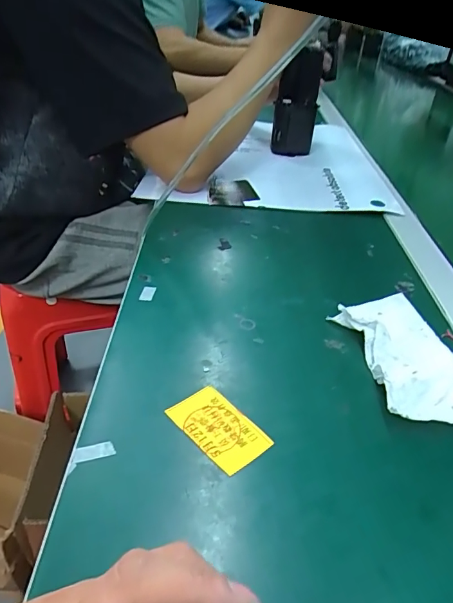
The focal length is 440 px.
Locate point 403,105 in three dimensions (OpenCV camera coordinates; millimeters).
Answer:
(700, -773, 1747)

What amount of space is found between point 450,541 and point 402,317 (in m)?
0.182

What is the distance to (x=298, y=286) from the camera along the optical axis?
1.421 ft

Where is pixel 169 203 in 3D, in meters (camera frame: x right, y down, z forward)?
(-0.073, -0.126, 0.568)

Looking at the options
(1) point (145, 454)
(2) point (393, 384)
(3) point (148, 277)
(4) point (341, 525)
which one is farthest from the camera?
(3) point (148, 277)

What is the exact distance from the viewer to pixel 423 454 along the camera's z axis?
285mm

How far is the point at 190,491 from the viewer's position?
259 millimetres

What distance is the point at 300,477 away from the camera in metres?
0.269

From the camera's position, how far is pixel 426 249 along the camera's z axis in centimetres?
50.7

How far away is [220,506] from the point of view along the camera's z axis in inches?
9.97

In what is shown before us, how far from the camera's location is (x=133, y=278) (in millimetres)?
431

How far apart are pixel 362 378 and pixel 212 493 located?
148 mm

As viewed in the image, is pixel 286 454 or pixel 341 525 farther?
pixel 286 454

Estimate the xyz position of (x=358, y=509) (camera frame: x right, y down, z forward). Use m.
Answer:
(0.076, 0.120, 0.256)

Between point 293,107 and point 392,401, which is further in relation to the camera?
point 293,107

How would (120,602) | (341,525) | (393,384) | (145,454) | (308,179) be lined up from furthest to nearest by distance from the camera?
(308,179), (393,384), (145,454), (341,525), (120,602)

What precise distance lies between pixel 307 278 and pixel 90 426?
255 mm

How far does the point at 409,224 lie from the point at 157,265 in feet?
1.056

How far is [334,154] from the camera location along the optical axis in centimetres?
73.2

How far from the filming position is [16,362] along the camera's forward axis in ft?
2.942

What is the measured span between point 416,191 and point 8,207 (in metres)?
1.379

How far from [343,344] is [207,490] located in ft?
0.569

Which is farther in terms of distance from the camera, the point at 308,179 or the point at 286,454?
the point at 308,179
